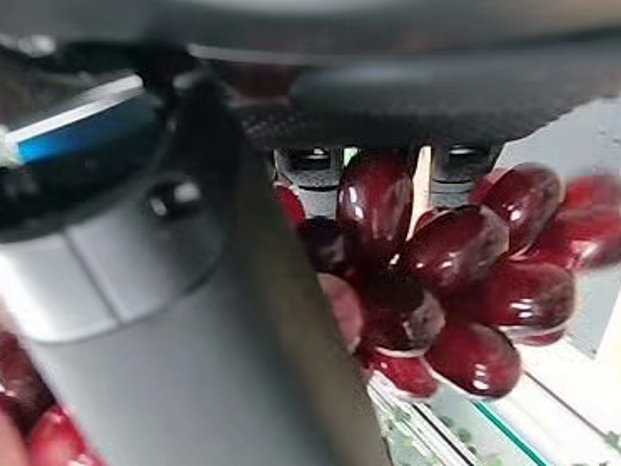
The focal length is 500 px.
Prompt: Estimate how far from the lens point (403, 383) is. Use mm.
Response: Looks like 106mm.

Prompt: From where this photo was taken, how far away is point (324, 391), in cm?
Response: I'd say 6.0cm.

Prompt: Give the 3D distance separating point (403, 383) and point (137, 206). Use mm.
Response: That's roughly 76mm.

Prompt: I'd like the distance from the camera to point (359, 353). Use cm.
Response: It's roughly 10.0cm from the lens.

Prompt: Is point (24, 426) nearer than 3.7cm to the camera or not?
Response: No

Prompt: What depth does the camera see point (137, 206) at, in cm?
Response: Depth: 5.0cm.

